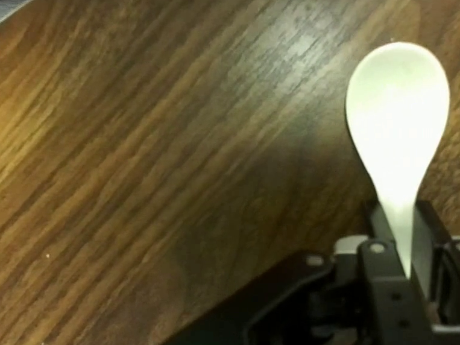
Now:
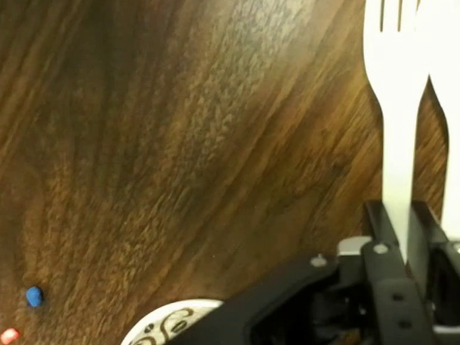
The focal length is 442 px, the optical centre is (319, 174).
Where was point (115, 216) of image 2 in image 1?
hidden
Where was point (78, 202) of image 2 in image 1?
hidden
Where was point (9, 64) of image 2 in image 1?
[193, 159]
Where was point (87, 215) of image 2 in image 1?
hidden
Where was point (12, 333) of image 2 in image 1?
out of view
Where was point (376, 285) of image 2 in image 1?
on the gripper
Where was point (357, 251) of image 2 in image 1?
on the gripper
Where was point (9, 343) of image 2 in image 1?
out of view
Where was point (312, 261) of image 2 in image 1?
on the gripper
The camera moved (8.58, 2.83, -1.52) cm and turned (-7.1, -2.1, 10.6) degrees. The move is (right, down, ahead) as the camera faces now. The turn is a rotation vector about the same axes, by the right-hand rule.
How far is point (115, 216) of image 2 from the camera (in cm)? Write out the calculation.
In image 1: hidden, so can't triangulate
Depth ≈ 20.3 cm
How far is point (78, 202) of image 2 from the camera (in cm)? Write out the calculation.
In image 1: hidden, so can't triangulate
Depth ≈ 20.1 cm
